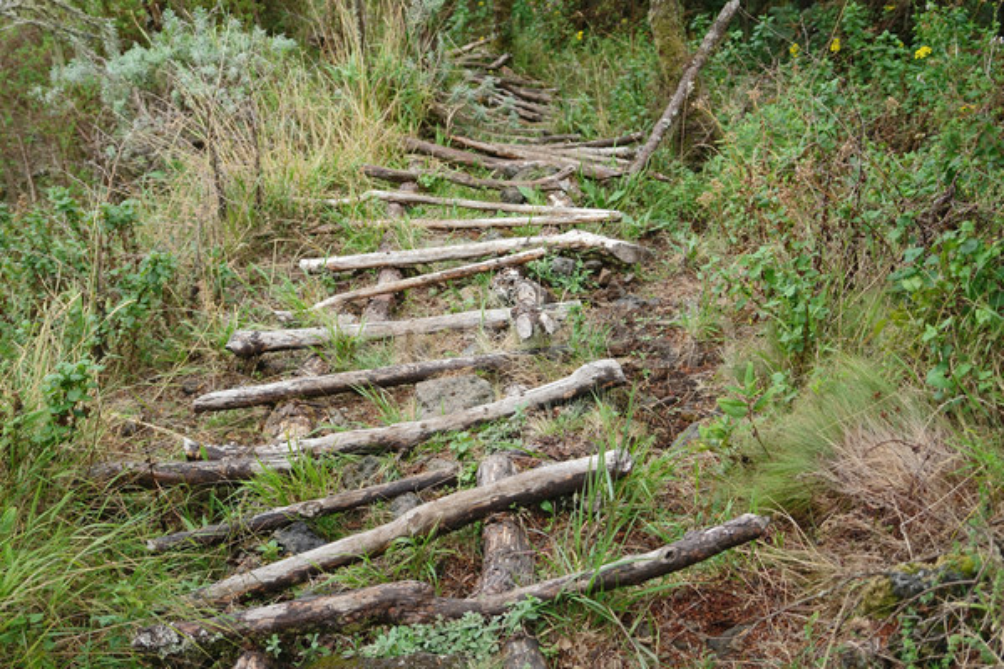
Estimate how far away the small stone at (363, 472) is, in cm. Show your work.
Edge pixels: (342, 484), (380, 461)
True size ≈ 22.1 cm
Size in pixels = √((380 − 342)² + (484 − 461)²) = 44 px
Focal length ≈ 800 px
Depth = focal length × true size ÷ size in pixels = 800 × 22.1 ÷ 44 = 401.8 cm
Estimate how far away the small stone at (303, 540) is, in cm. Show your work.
Edge pixels: (279, 550), (317, 533)
True size ≈ 18.4 cm
Size in pixels = √((317 − 279)² + (550 − 533)²) = 42 px
Depth = focal length × true size ÷ size in pixels = 800 × 18.4 ÷ 42 = 350.5 cm
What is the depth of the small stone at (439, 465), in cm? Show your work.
Edge pixels: (425, 464), (457, 464)
True size ≈ 15.8 cm
Size in pixels = 457 − 425 = 32 px
Depth = focal length × true size ÷ size in pixels = 800 × 15.8 ÷ 32 = 395.0 cm
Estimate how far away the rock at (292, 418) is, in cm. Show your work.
Edge pixels: (263, 427), (314, 427)
True size ≈ 27.9 cm
Size in pixels = 314 − 263 = 51 px
Depth = focal length × true size ÷ size in pixels = 800 × 27.9 ÷ 51 = 437.6 cm
